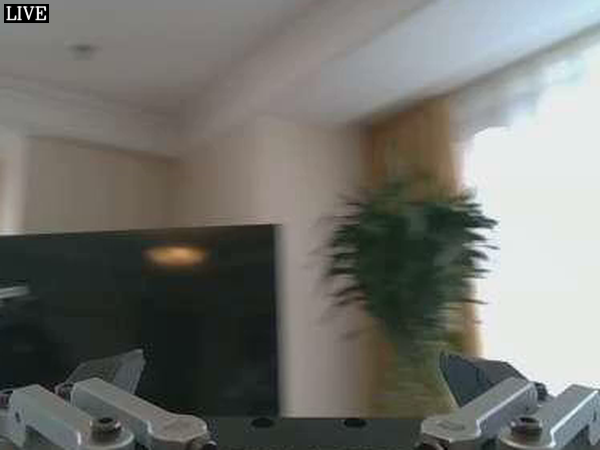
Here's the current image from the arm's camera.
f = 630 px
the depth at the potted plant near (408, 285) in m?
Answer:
2.19 metres.
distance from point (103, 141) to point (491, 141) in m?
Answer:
1.96 metres.
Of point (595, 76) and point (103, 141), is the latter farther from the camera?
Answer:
Yes.
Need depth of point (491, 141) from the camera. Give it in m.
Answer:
2.91 metres.
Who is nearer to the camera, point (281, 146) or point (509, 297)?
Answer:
Point (509, 297).
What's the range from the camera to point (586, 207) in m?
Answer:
2.52 metres.
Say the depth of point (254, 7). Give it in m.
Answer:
2.60 metres.
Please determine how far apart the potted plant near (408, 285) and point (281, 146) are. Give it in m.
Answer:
1.24 metres.
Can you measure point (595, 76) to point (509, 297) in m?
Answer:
0.96 metres.
